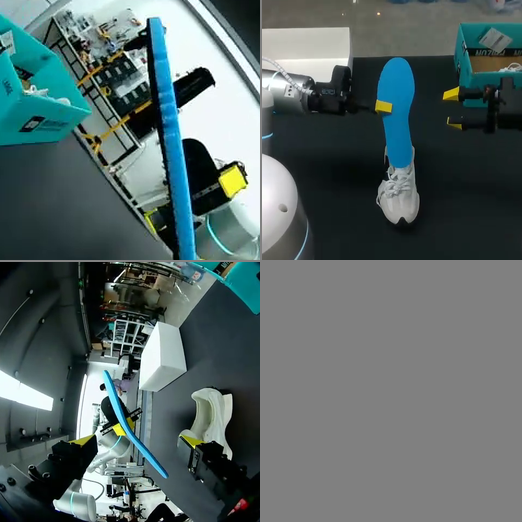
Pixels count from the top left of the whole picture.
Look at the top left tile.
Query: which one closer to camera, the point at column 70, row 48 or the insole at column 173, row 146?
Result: The insole at column 173, row 146.
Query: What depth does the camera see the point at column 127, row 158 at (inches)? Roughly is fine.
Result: ~127 in.
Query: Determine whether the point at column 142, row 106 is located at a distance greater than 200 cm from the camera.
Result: Yes.
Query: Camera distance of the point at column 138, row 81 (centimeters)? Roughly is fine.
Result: ~298 cm.
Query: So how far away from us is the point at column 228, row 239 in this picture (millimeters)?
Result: ~403 mm.
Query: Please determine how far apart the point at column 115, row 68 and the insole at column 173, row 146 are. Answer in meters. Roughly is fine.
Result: ~2.95 m.
